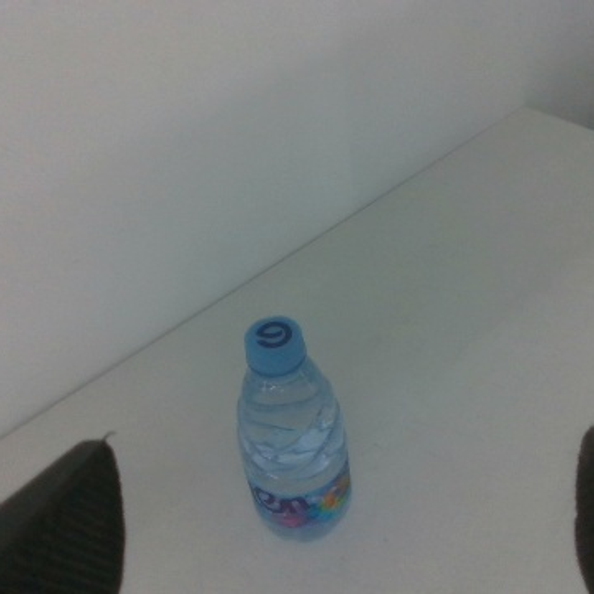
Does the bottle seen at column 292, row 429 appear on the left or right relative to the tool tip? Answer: left
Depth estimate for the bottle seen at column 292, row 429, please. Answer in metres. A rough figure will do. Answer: 0.41 m
